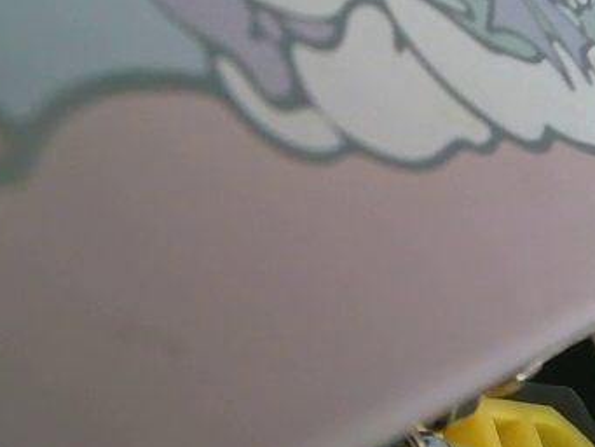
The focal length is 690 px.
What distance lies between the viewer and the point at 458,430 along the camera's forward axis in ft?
0.441

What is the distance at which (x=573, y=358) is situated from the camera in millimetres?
177

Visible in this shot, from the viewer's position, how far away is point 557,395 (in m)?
0.152

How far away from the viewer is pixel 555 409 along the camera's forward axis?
5.85 inches

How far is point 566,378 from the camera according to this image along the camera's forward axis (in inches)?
6.90

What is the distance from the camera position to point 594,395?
0.169 meters
